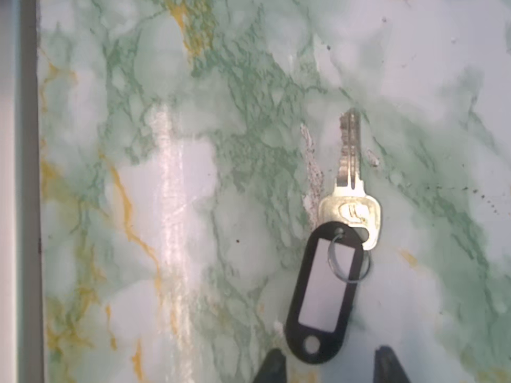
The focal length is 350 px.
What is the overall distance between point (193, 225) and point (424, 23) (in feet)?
0.411

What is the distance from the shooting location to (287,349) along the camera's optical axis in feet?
0.442

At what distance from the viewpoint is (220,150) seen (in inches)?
5.76

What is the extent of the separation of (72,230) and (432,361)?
14.3 centimetres

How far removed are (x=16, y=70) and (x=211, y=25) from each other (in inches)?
3.12

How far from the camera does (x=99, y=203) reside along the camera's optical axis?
0.497ft

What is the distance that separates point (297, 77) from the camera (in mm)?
145

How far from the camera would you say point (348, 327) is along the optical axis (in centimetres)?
13.2

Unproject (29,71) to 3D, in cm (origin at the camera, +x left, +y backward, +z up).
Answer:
(8.9, -16.2, 4.7)

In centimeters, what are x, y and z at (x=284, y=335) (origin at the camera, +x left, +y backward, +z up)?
(-1.2, -13.5, -5.0)

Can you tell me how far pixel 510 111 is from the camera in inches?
5.08

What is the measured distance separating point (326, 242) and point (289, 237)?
0.014 m

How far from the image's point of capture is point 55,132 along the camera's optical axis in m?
0.157

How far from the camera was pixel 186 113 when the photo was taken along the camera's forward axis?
0.150m

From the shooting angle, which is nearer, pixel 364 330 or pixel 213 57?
pixel 364 330

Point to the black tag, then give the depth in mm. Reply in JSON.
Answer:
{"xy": [322, 289], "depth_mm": 133}
